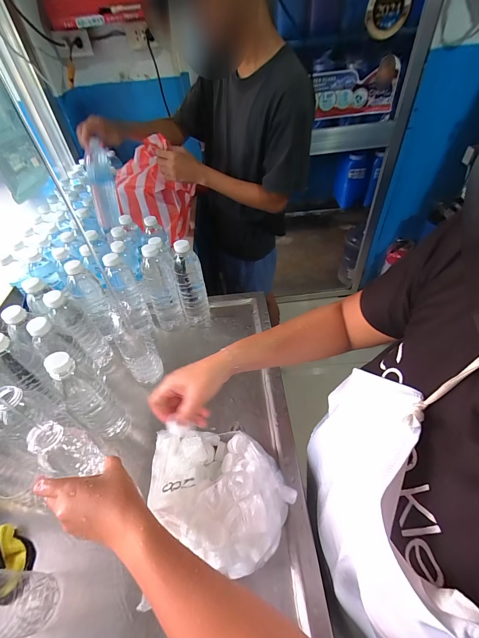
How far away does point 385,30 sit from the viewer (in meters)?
1.05

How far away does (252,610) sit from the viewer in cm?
25.2

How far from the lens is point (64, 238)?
719 mm

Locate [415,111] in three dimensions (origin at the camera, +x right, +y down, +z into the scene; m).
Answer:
(0.754, -0.889, 1.240)

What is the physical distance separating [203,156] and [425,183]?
1169mm

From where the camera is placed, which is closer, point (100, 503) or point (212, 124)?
point (100, 503)

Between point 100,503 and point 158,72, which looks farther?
point 158,72

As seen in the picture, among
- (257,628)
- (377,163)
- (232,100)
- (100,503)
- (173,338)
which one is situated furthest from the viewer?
(377,163)

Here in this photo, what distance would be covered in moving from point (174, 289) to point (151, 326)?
0.12m

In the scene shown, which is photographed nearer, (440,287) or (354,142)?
(440,287)

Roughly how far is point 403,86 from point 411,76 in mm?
36

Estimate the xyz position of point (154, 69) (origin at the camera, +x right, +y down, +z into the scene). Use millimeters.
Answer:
(-323, -953, 1106)

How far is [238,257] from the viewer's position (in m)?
1.20

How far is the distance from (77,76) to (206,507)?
1566mm

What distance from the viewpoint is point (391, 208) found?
5.280 ft

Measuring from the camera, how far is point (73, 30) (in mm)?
956

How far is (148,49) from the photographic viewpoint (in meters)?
1.02

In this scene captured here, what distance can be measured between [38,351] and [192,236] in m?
0.72

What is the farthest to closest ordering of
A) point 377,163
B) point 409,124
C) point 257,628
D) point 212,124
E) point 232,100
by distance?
point 377,163 → point 409,124 → point 212,124 → point 232,100 → point 257,628

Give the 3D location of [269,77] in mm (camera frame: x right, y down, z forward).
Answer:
(73, -582, 697)

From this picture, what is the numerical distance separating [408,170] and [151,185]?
131.5 cm

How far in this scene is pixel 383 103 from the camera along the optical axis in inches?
47.72

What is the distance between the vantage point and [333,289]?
1.99m
